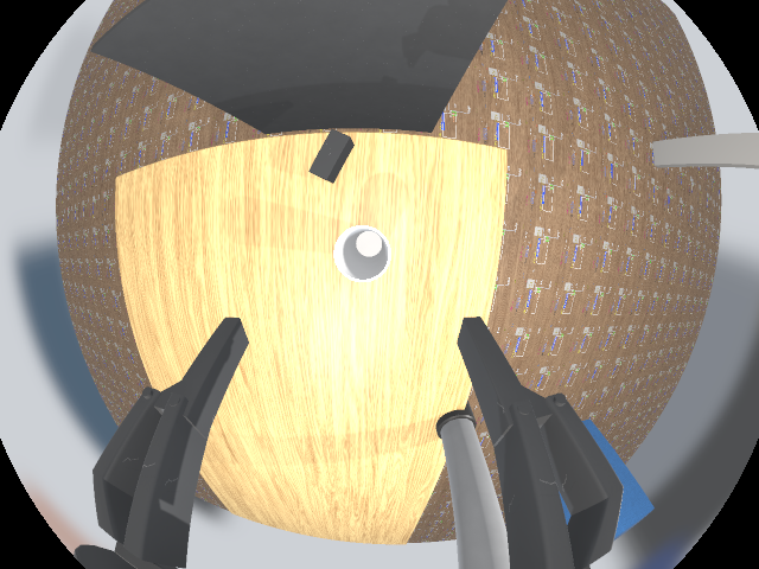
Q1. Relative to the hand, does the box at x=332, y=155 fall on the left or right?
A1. left

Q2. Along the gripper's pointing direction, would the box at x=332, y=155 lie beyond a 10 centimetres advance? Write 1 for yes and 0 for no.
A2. 1

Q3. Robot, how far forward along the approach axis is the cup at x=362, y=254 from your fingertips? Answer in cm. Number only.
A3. 28.4

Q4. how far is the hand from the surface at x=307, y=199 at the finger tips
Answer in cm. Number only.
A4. 32.9

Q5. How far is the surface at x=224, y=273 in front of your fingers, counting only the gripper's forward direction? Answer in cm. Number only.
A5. 29.7

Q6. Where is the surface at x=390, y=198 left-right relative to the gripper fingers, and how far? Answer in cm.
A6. right: 4.0

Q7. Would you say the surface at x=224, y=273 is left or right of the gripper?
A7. left

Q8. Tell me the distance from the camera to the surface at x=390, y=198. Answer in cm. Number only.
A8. 37.5

